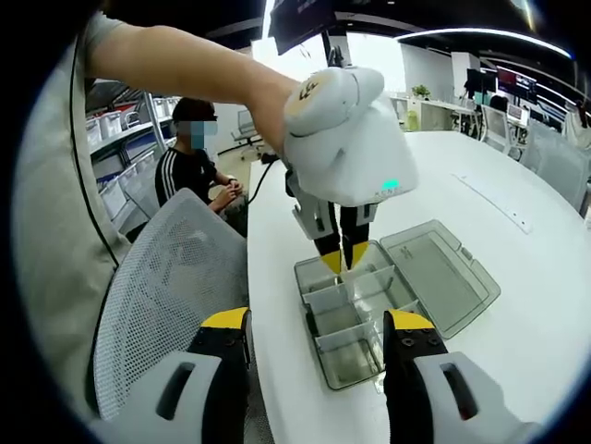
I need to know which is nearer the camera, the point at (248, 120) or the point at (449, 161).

the point at (449, 161)

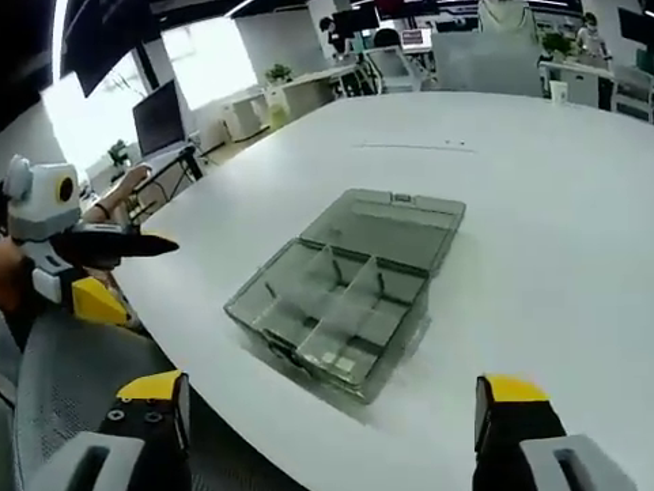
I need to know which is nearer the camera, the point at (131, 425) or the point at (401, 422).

the point at (131, 425)

